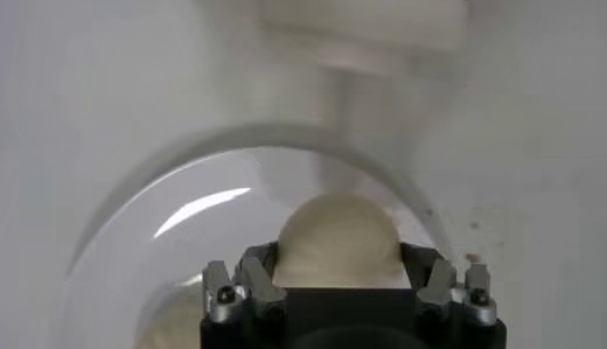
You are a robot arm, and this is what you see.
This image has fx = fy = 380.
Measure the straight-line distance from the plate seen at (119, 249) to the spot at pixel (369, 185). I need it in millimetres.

About 222 millimetres apart.

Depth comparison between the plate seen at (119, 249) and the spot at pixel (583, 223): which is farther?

The spot at pixel (583, 223) is farther.

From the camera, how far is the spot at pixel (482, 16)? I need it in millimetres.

About 379 millimetres.

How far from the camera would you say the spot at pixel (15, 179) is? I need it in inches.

Around 13.4 inches.

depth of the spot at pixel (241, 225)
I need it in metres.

About 0.343 metres.

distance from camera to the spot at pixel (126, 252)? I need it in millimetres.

About 332 millimetres.

